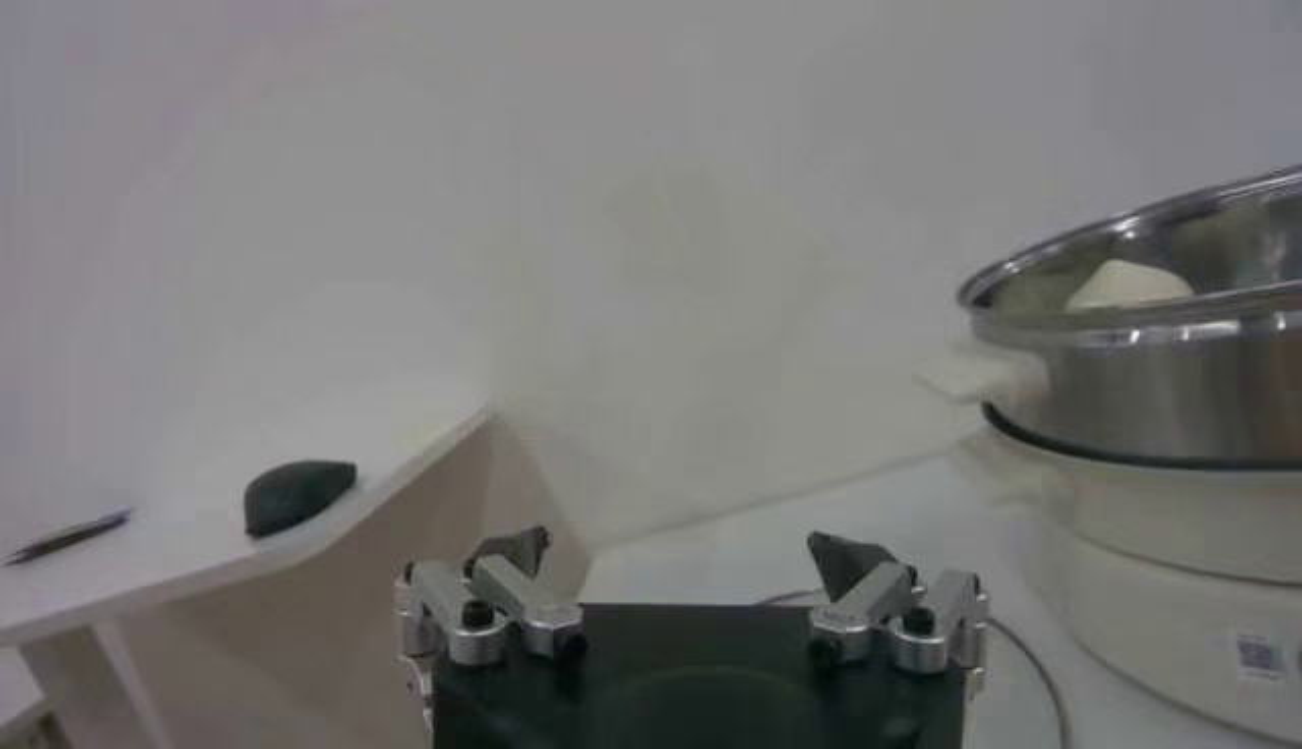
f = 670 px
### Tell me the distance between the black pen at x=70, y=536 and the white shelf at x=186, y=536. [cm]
39 cm.

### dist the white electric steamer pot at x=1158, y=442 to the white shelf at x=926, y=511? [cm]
33 cm.

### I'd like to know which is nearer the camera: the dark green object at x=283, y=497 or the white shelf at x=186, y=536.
The dark green object.

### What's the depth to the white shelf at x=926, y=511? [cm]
62 cm.

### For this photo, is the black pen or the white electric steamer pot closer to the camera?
The white electric steamer pot.

